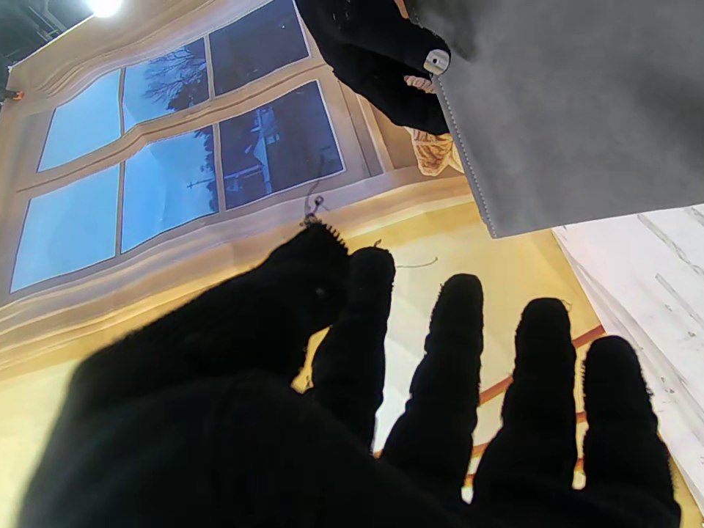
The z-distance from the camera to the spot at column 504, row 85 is 20.8 centimeters.
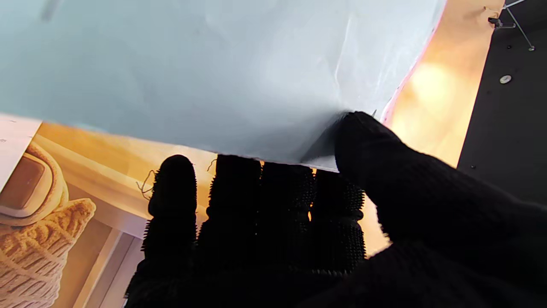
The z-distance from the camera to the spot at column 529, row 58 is 244.6 centimeters.
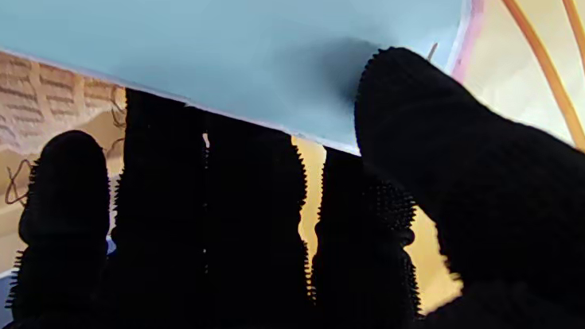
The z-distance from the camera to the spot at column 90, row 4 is 11.7 centimeters.
